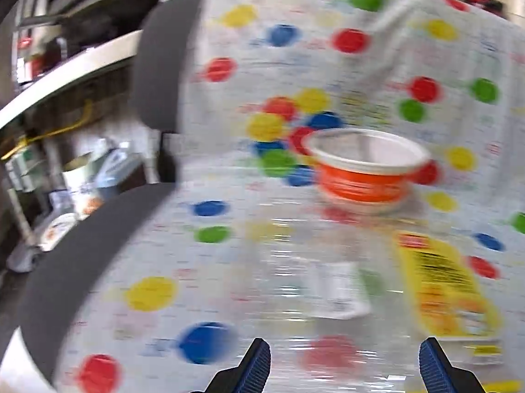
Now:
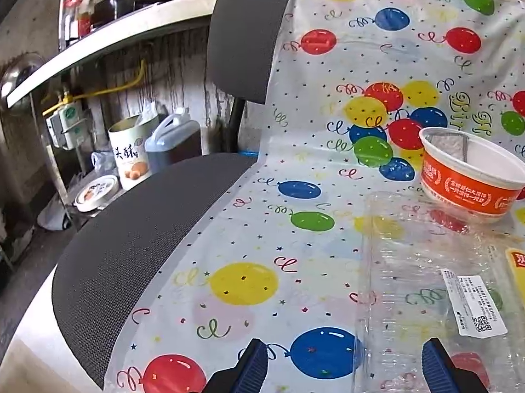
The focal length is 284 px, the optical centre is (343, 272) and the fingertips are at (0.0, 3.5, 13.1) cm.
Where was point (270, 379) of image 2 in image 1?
[164, 367]
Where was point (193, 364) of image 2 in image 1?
[110, 360]
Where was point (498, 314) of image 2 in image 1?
[366, 295]
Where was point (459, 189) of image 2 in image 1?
[342, 184]
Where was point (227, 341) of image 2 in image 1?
[136, 340]
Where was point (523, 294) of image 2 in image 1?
[405, 273]
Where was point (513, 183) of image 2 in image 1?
[397, 168]
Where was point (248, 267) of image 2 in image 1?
[156, 280]
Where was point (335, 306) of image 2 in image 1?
[220, 305]
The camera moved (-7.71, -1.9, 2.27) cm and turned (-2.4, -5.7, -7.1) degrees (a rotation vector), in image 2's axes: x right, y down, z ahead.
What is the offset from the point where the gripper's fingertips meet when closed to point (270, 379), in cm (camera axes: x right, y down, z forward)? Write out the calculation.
Match in image 1: (164, 367)
Lens distortion: too large to triangulate
Estimated depth ≈ 16.1 cm
Right of the camera ≈ -4.5 cm
Down from the camera ≈ 6.6 cm
Offset = (right, down, depth) - fingertips = (-4.5, 6.6, 16.1) - (0.0, 3.5, 13.1) = (-4.5, 3.1, 3.0) cm
Between the fingers? no
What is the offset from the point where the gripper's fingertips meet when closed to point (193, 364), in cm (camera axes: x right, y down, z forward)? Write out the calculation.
Match in image 1: (110, 360)
Lens distortion: too large to triangulate
Estimated depth ≈ 15.9 cm
Right of the camera ≈ -9.7 cm
Down from the camera ≈ 6.0 cm
Offset = (right, down, depth) - fingertips = (-9.7, 6.0, 15.9) - (0.0, 3.5, 13.1) = (-9.7, 2.5, 2.8) cm
Between the fingers? no
